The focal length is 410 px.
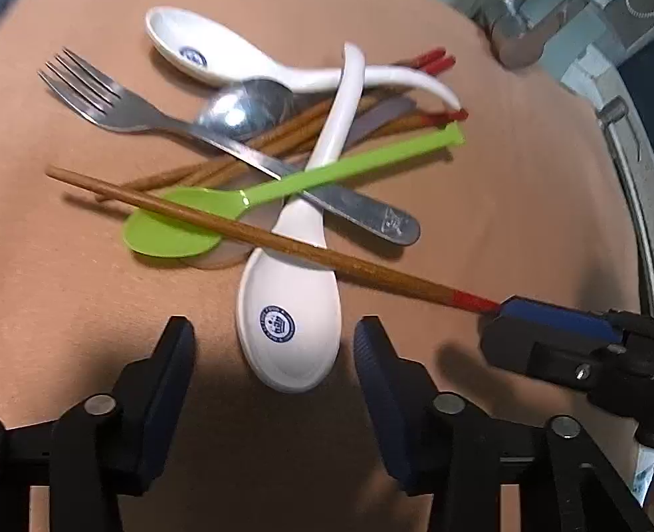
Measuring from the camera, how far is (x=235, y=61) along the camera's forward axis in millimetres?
177

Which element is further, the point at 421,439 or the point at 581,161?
the point at 581,161

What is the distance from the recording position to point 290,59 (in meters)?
0.20

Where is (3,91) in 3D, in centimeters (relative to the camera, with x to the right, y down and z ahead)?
(-14.9, -7.8, 13.2)

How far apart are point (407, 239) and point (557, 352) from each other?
0.08 m

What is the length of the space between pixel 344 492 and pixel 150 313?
0.347 feet

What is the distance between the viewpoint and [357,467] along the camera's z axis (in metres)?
0.15

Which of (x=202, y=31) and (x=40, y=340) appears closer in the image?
(x=40, y=340)

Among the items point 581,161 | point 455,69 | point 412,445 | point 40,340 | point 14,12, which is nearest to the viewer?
point 412,445

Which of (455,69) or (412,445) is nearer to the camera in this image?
(412,445)

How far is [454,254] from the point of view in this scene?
0.21 m

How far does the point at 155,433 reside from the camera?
0.08 metres

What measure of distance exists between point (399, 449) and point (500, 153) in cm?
23.5

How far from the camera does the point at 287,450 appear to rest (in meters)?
0.15

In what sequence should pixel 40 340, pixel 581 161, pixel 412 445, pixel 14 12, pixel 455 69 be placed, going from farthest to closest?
pixel 581 161 → pixel 455 69 → pixel 14 12 → pixel 40 340 → pixel 412 445

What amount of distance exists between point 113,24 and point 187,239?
134 mm

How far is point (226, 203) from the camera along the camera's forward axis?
14.6cm

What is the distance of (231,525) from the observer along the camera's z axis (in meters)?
0.13

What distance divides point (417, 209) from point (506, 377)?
0.10 meters

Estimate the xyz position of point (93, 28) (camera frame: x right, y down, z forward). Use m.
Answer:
(-0.119, -0.122, 0.159)

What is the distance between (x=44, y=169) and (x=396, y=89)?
198mm

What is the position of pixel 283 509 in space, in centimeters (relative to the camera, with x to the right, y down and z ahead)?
(-1.4, 9.5, 13.9)

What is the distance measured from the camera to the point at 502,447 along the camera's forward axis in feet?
0.24
